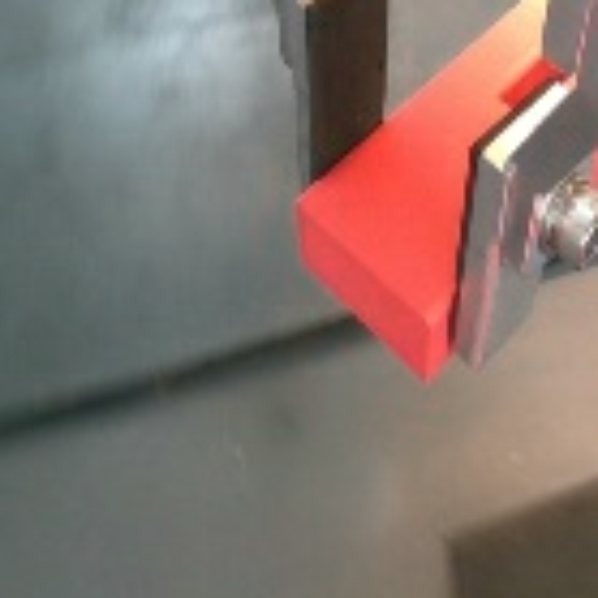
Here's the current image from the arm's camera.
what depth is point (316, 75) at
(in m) approximately 0.146 metres
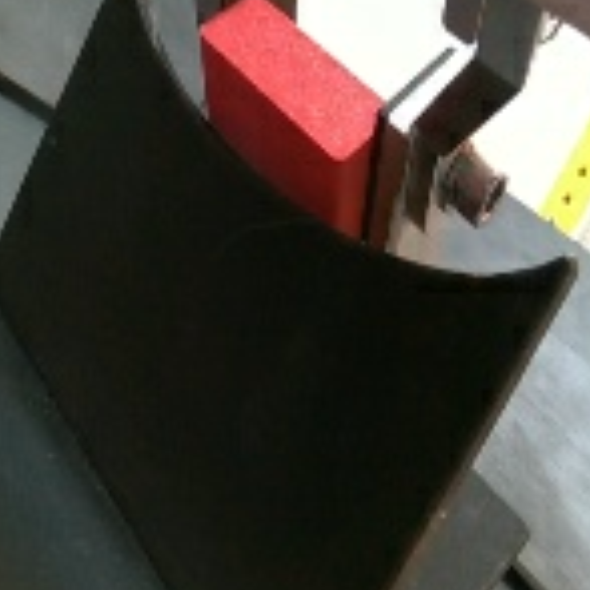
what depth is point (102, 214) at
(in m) approximately 0.142 metres
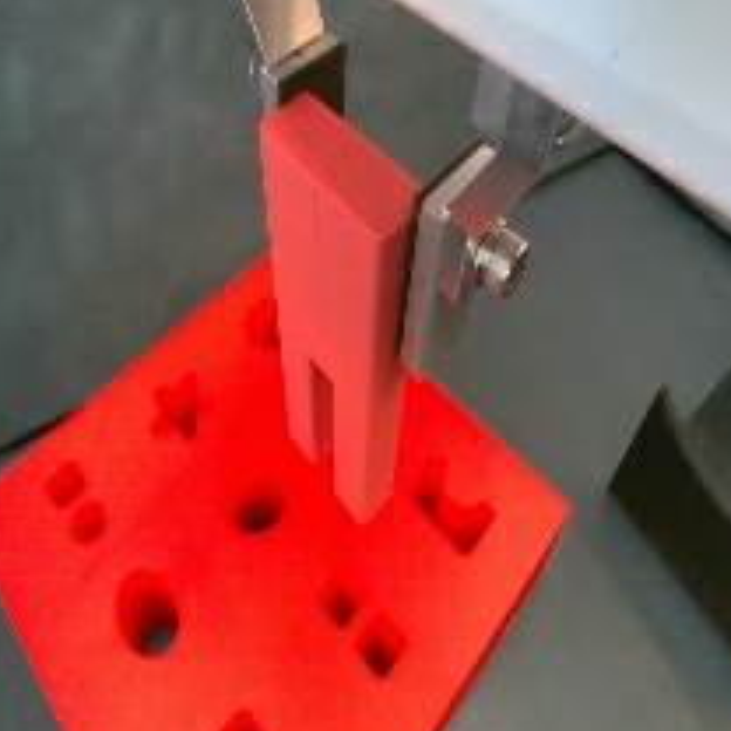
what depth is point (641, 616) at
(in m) approximately 0.317 metres
